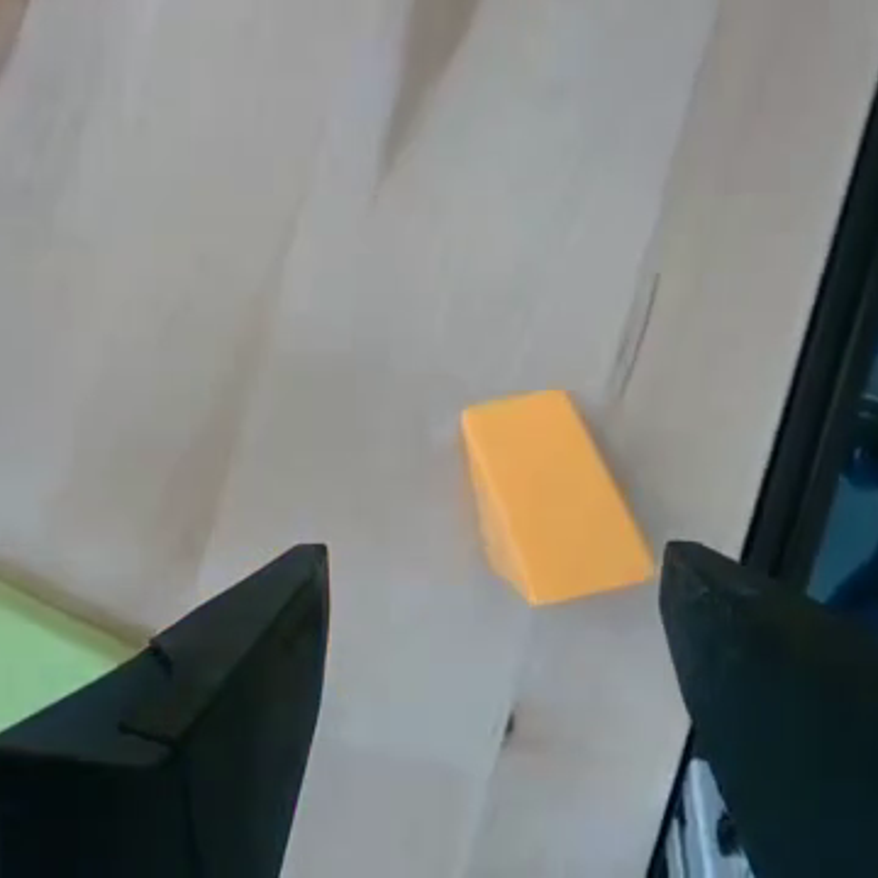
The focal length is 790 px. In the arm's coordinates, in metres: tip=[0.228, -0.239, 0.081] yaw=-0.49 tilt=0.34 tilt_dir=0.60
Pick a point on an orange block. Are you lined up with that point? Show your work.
Orange block: pixel (552, 496)
Going straight down, the gripper lands at: (413, 503)
Offset right in the image: about 0.030 m
Offset up in the image: about 0.003 m
Image right, in the arm's axes = (cos(yaw), sin(yaw)) = (cos(-0.49), sin(-0.49)) = (0.882, -0.471)
Image up, in the arm's axes = (-sin(yaw), cos(yaw)) = (0.471, 0.882)
Move = offset right * image right + offset up * image up = 0.030 * (0.882, -0.471) + 0.003 * (0.471, 0.882) = (0.028, -0.011) m
Goal = tip + move = (0.228, -0.239) + (0.028, -0.011) = (0.256, -0.250) m
Length of the move = sqrt(0.028^2 + (-0.011)^2) = 0.030 m
Lined up (within 0.02 m)? 0.030 >= 0.02, so no
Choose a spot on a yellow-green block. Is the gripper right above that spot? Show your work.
Yellow-green block: pixel (3, 657)
Going straight down, the gripper lands at: (413, 503)
Offset right in the image: about -0.102 m
Offset up in the image: about -0.035 m
Image right, in the arm's axes = (cos(yaw), sin(yaw)) = (cos(-0.49), sin(-0.49)) = (0.882, -0.471)
Image up, in the arm's axes = (-sin(yaw), cos(yaw)) = (0.471, 0.882)
Move = offset right * image right + offset up * image up = -0.102 * (0.882, -0.471) + (-0.035) * (0.471, 0.882) = (-0.106, 0.017) m
Goal = tip + move = (0.228, -0.239) + (-0.106, 0.017) = (0.122, -0.222) m
Length of the move = sqrt((-0.106)^2 + 0.017^2) = 0.107 m
Lined up (within 0.02 m)? 0.107 >= 0.02, so no
